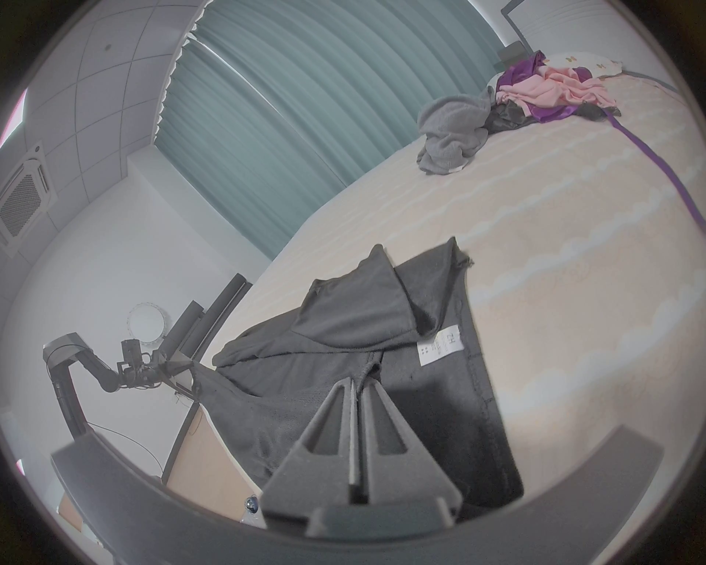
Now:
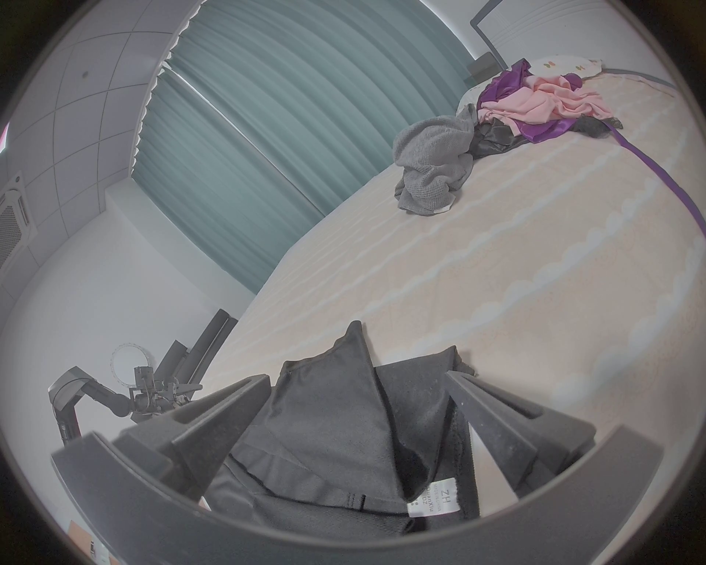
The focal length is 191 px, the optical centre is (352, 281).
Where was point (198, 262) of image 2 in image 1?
[218, 227]
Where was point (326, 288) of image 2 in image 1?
[350, 234]
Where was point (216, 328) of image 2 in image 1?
[231, 293]
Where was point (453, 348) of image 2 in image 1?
[453, 238]
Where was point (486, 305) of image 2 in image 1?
[481, 222]
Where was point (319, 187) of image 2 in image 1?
[342, 158]
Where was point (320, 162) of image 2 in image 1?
[344, 133]
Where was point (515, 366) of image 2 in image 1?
[500, 253]
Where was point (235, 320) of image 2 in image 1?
[250, 284]
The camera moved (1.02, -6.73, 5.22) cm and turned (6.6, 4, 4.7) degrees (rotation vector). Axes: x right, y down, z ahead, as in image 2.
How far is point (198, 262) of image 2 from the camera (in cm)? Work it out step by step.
In image 1: (218, 227)
Lens distortion: too large to triangulate
Depth: about 201.3 cm
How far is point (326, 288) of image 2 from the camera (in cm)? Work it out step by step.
In image 1: (350, 234)
Lens distortion: small
Corrected for the turn = (350, 234) rotated by (-6.6, -4, -4.7) degrees = (334, 257)
Shift in y = 257 - 288 = -31 px
Pixels from centre = 257 - 281 = -24 px
Depth = (focal length * move down - pixels from centre * move ahead) / shift = (191 * (-6.73) - (-24) * 5.22) / (-31) = (-1285.43 - (-125.28)) / (-31) = -1160.15 / (-31) = 37.4 cm
